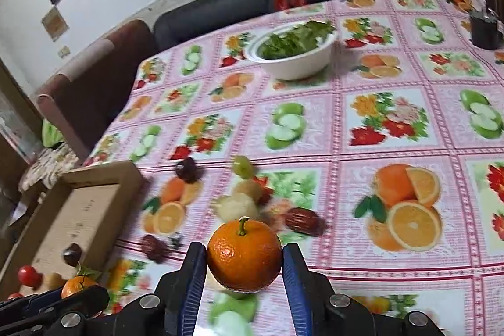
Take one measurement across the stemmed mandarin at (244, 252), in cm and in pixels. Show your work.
True span ≈ 3.6 cm
Edge pixels: (244, 217), (244, 293)
Apparent span = 293 - 217 = 76 px
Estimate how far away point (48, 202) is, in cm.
38.3
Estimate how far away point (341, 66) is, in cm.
37.1
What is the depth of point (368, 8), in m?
0.41
